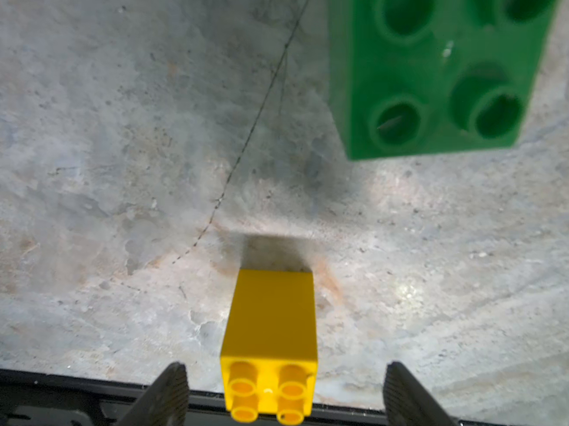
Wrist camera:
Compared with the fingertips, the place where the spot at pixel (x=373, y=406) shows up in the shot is lower.
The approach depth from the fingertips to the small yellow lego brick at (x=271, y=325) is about 1.1 centimeters.
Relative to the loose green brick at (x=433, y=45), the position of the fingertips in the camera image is lower.
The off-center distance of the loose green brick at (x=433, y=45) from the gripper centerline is 2.4 centimeters right.
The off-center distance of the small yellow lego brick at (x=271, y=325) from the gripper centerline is 0.5 centimeters left.
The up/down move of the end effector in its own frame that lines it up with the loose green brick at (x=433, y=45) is 8.9 centimeters up.
